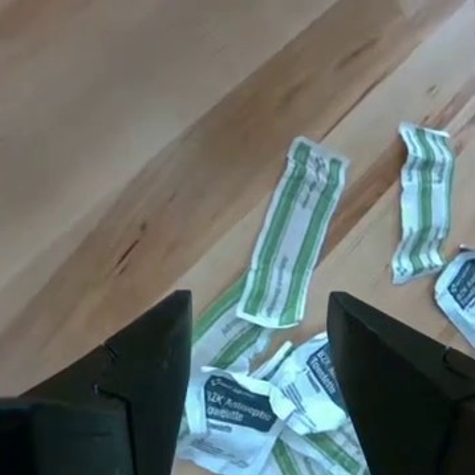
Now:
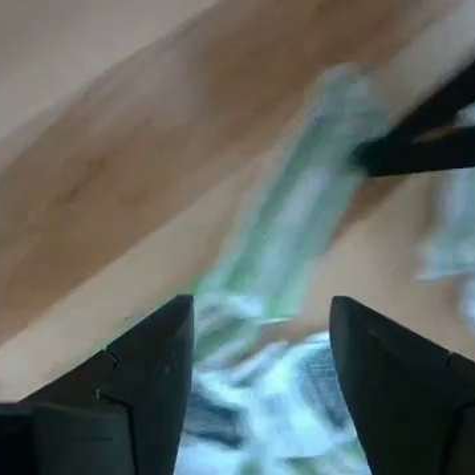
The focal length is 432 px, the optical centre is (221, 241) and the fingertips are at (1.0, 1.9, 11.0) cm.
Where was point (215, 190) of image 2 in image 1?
[229, 232]
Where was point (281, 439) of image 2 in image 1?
[297, 420]
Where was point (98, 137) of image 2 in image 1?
[142, 210]
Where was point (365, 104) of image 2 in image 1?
[326, 158]
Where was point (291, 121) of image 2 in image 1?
[278, 176]
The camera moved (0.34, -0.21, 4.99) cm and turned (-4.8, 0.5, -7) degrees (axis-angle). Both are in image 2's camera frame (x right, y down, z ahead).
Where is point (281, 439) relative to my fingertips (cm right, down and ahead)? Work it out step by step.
Same point in image 1: (297, 420)
Lens distortion: small
Without the rotation = (297, 420) rotated by (4.8, -0.5, 7) degrees = (271, 386)
Disparity in y = 386 - 439 = -53 px
Pixels from centre = 386 - 241 = 145 px
Depth = (focal length * move down - pixels from centre * move ahead) / disparity = (432 * (-0.21) - 145 * 4.99) / (-53) = (-90.72 - 723.55) / (-53) = -814.27 / (-53) = 15.4 cm
Right of the camera = (x - centre x) * depth / focal length = (281 - 221) * 15.4 / 432 = 2.1 cm
Down from the camera = (y - centre y) * depth / focal length = (439 - 241) * 15.4 / 432 = 7.1 cm
From the fingertips = (right, down, depth) - fingertips = (2.1, 7.1, 15.4) - (1.0, 1.9, 11.0) = (1.1, 5.2, 4.4) cm
If I closed now, would that point be between the fingertips? no
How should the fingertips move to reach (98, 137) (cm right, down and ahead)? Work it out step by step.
Same point in image 1: (142, 210)
Lens distortion: small
Without the rotation = (142, 210) rotated by (4.8, -0.5, 7) degrees = (144, 164)
Disparity in x = 144 - 98 = 46 px
Pixels from centre = 144 - 221 = -77 px
Depth = (focal length * move right - pixels from centre * move ahead) / disparity = (432 * 0.34 - (-77) * 4.99) / 46 = (146.88 - (-384.23)) / 46 = 531.11 / 46 = 11.5 cm
Right of the camera = (x - centre x) * depth / focal length = (98 - 221) * 11.5 / 432 = -3.3 cm
Down from the camera = (y - centre y) * depth / focal length = (137 - 241) * 11.5 / 432 = -2.8 cm
From the fingertips = (right, down, depth) - fingertips = (-3.3, -2.8, 11.5) - (1.0, 1.9, 11.0) = (-4.3, -4.7, 0.5) cm
If I closed now, would that point be between the fingertips? no
